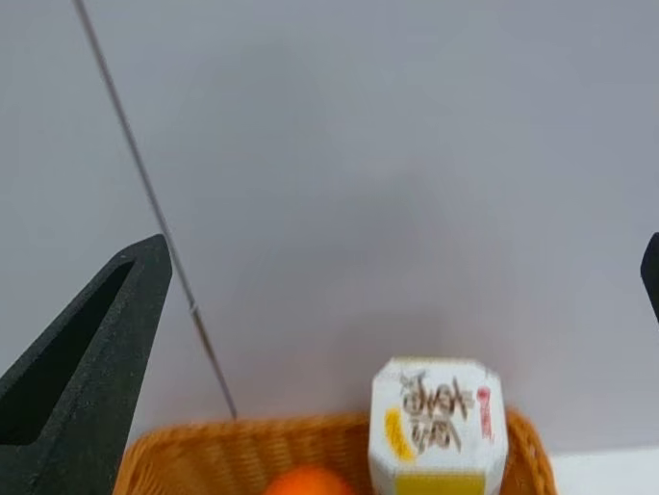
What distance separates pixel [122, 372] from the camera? approx. 0.096 meters
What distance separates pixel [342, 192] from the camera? approx. 0.343 meters
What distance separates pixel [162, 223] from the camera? approx. 0.356 meters
